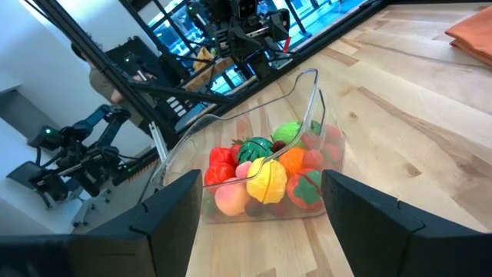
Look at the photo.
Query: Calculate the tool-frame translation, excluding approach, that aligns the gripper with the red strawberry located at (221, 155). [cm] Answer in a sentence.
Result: The gripper should go 5.4 cm to the left and 12.2 cm down.
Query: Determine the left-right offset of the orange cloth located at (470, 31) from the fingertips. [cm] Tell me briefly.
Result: My estimate is 29.0 cm to the right.
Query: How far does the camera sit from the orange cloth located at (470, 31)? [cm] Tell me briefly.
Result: 33.3 cm or so.
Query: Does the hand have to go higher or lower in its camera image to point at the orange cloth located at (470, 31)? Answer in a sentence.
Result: It has to go up to point at the orange cloth located at (470, 31).
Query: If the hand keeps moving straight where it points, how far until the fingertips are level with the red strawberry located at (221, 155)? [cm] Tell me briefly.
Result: About 29.7 cm.
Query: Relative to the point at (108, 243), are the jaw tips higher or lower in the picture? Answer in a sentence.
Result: In the picture, the jaw tips appear higher than the point at (108, 243).
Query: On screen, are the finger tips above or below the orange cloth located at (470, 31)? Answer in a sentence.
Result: In the shot, the finger tips are below the orange cloth located at (470, 31).
